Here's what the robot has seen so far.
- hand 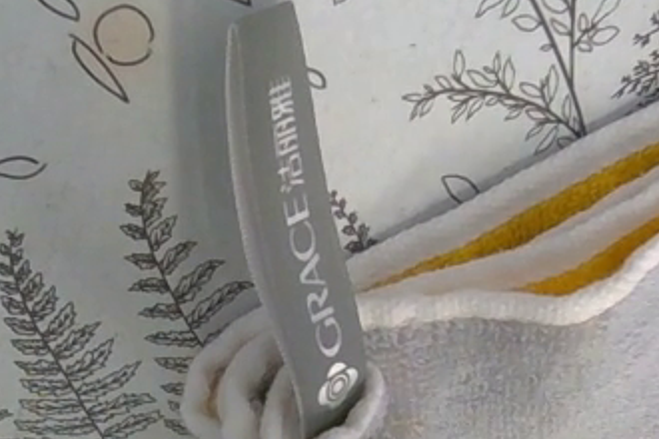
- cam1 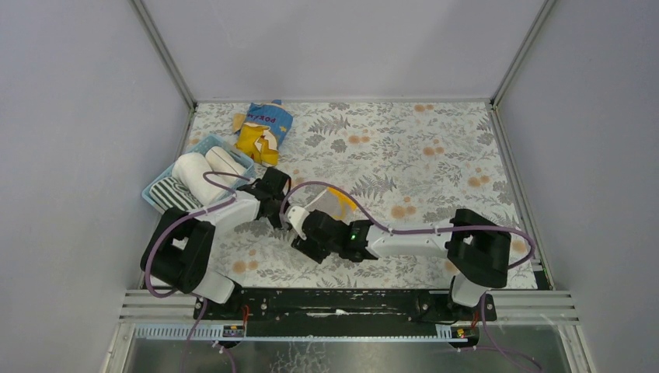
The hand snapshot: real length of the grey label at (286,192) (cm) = 5.8
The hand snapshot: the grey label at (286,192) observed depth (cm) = 11.8
